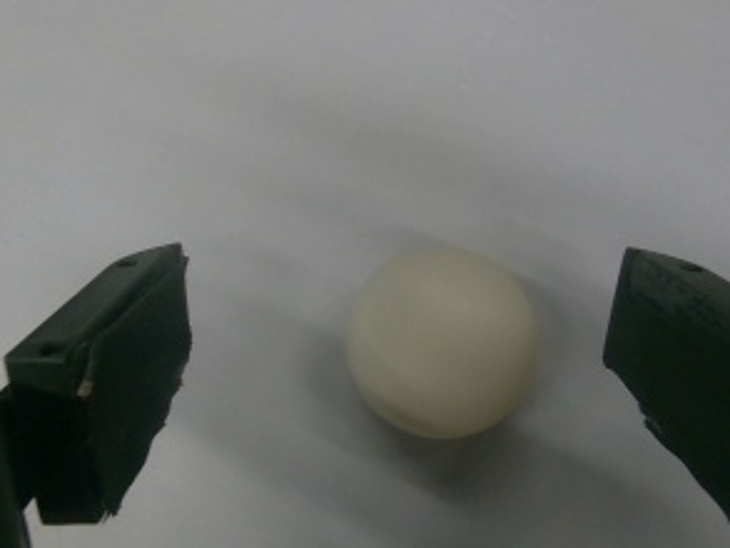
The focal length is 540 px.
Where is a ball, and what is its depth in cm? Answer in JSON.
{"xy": [444, 344], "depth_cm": 10.1}
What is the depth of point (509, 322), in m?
0.103
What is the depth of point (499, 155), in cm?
15.6
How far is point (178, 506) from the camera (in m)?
0.127
